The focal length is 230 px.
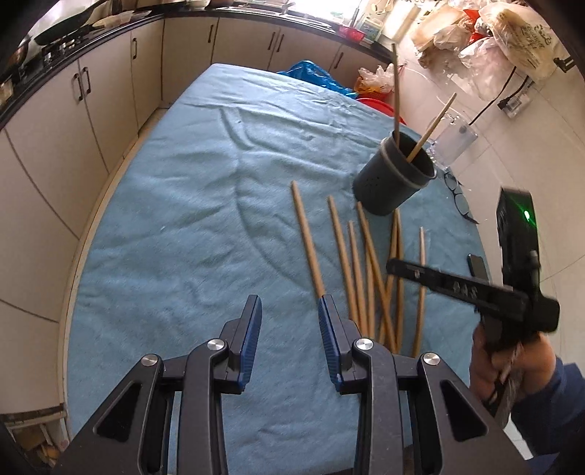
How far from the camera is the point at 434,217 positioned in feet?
1.183

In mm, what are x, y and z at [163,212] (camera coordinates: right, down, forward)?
(-130, -33, 203)

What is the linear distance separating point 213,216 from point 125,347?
155 mm

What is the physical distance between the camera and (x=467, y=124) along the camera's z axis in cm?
40.0

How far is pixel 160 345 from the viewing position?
0.151m

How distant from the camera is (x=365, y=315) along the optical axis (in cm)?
22.3

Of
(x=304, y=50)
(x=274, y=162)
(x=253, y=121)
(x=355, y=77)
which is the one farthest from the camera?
(x=355, y=77)

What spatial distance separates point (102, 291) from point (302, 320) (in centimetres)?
19.2

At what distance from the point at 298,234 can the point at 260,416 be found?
0.188m

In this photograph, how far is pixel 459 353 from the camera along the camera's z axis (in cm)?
24.2

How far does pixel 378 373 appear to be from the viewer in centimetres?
6.1

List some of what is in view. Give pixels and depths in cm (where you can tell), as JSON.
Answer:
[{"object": "blue cloth", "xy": [190, 205], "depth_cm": 21.7}, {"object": "clear container", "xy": [453, 141]}, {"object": "dark holder cup", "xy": [396, 172], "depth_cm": 23.1}, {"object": "phone", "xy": [478, 265], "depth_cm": 34.2}]

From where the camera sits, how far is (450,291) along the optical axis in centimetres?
13.5

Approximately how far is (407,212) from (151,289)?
0.364 metres

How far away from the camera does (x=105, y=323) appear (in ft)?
0.452

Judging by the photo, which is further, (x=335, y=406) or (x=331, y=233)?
(x=331, y=233)

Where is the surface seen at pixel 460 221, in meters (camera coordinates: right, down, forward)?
(0.380, -0.050, 0.398)

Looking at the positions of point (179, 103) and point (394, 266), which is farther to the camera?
point (179, 103)
